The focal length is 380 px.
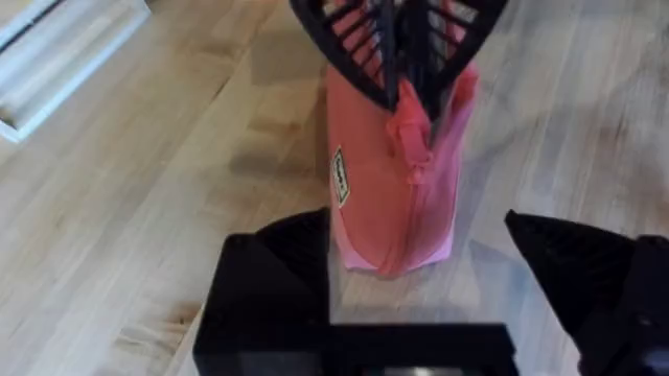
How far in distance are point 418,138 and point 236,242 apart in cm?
8.8

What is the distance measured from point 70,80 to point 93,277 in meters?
0.199

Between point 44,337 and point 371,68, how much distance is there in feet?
0.996

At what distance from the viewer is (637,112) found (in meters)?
0.314

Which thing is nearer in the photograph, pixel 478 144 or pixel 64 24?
pixel 478 144

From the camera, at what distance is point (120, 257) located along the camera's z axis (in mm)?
298

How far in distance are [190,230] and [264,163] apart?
0.263 ft

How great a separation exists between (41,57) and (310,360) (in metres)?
0.406

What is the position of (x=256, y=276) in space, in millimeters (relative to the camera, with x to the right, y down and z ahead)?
(-29, 32, 145)

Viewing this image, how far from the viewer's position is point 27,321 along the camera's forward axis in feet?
0.930

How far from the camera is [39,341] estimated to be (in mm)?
278

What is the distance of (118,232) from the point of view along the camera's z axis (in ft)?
1.005

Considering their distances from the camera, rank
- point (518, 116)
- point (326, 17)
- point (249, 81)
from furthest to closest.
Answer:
1. point (249, 81)
2. point (518, 116)
3. point (326, 17)

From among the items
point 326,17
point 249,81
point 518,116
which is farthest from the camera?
point 249,81

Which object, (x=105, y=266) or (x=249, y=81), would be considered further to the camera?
(x=249, y=81)

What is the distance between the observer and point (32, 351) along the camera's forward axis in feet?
0.902

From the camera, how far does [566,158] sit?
0.996 ft

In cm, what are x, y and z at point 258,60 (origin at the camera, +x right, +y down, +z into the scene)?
(-7.0, -12.6, 36.4)

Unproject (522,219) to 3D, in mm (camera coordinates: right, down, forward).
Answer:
(96, 14, 192)

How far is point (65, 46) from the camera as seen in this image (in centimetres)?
36.8

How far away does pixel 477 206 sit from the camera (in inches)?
11.56

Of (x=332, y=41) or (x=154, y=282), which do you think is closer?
(x=332, y=41)

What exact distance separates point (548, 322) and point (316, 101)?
24.8 cm
